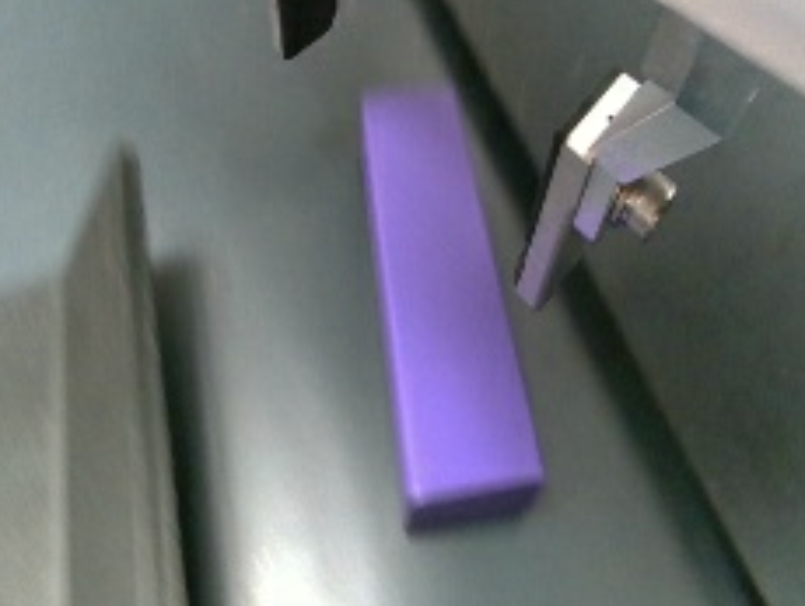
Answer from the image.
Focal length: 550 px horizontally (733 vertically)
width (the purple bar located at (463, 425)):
1.3 in
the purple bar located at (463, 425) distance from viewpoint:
5.1 in
